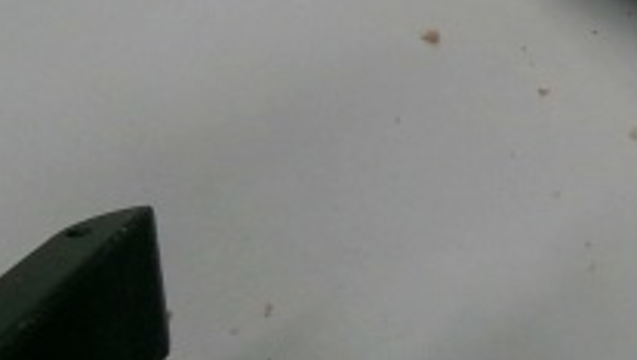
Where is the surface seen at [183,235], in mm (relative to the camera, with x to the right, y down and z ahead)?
(-27, 11, 142)

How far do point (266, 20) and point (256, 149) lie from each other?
1.69 inches

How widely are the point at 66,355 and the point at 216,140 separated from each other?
0.09 meters

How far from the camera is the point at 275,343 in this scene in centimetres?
12.7

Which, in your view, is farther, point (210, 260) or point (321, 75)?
point (321, 75)

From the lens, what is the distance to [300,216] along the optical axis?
14.3 cm

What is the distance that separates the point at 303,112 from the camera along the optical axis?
160 millimetres

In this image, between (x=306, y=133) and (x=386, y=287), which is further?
(x=306, y=133)

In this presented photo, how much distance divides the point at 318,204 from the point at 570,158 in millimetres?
59

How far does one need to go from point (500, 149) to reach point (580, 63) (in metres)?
0.04

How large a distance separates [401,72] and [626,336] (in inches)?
3.20

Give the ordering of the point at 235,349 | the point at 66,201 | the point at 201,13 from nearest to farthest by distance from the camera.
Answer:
the point at 235,349, the point at 66,201, the point at 201,13

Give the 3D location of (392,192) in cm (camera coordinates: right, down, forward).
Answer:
(1.6, 0.3, 14.5)

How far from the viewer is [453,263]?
134 millimetres

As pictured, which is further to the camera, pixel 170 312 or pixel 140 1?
pixel 140 1

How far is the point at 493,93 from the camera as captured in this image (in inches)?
6.30

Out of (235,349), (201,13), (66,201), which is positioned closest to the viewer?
(235,349)

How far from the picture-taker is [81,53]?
174 mm

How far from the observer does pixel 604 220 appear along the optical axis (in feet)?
0.45

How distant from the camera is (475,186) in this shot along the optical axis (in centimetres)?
14.5

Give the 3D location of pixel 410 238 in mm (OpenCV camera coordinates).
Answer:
(20, 12, 138)

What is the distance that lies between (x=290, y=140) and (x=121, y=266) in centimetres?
7.6

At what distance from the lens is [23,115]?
0.535ft
